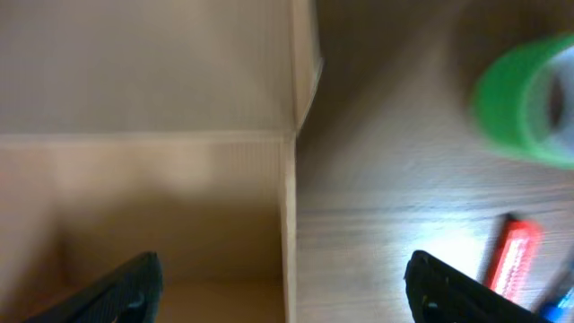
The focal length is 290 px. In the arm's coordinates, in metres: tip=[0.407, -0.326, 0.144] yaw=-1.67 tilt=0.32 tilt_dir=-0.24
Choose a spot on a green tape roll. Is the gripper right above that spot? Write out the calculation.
Green tape roll: pixel (533, 71)
Spot straight below the gripper: (279, 176)
Error right in the picture ≈ 0.163 m
Error up in the picture ≈ 0.081 m
Picture right, in the arm's axes = (cos(yaw), sin(yaw)) = (cos(-1.67), sin(-1.67)) = (-0.099, -0.995)
Picture up, in the arm's axes = (-sin(yaw), cos(yaw)) = (0.995, -0.099)
Move = error right * picture right + error up * picture up = 0.163 * (-0.099, -0.995) + 0.081 * (0.995, -0.099) = (0.064, -0.170) m
Target = tip + move = (0.407, -0.326) + (0.064, -0.170) = (0.471, -0.496) m
Length of the move = sqrt(0.064^2 + (-0.170)^2) = 0.182 m
Lined up (within 0.02 m)? 0.182 >= 0.02, so no
